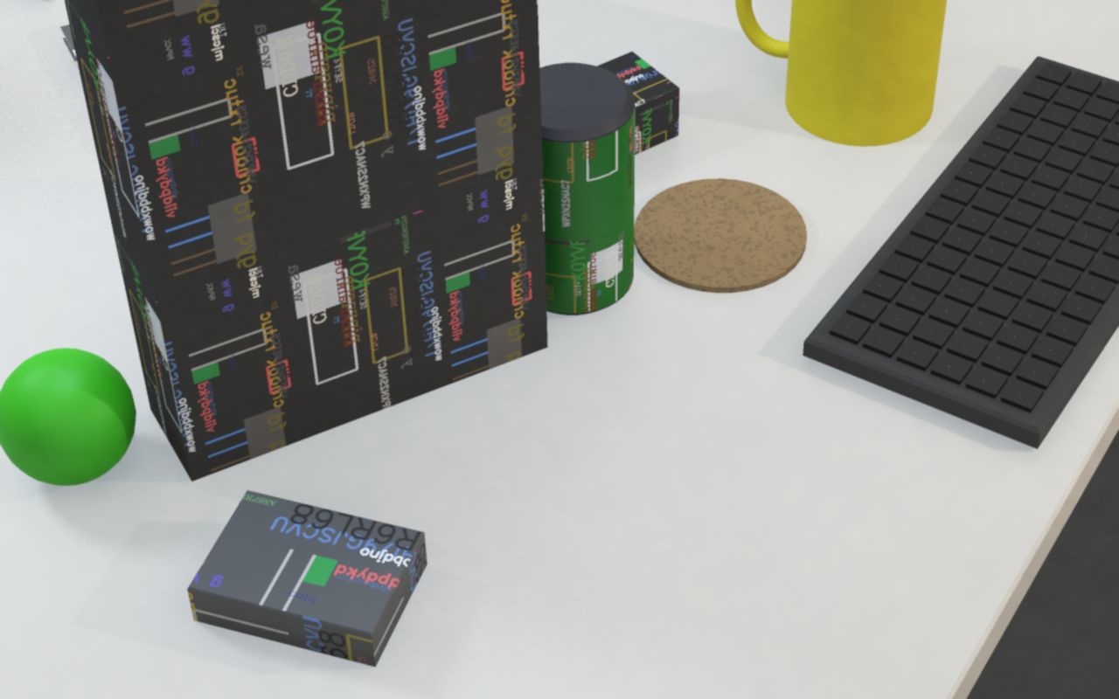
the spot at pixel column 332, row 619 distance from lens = 0.916 meters
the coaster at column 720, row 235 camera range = 1.140 meters
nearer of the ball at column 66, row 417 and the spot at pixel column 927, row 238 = the ball at column 66, row 417
